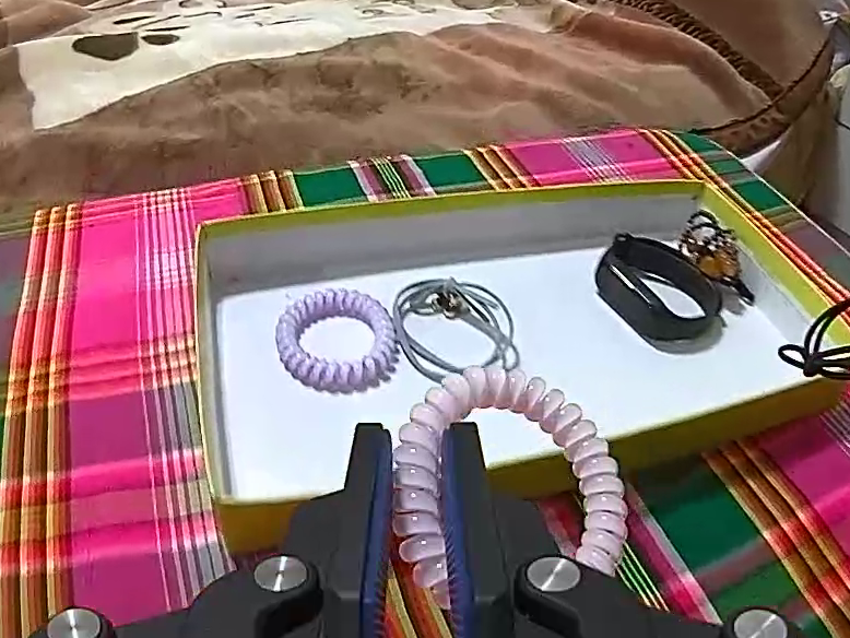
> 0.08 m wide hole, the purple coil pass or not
Yes
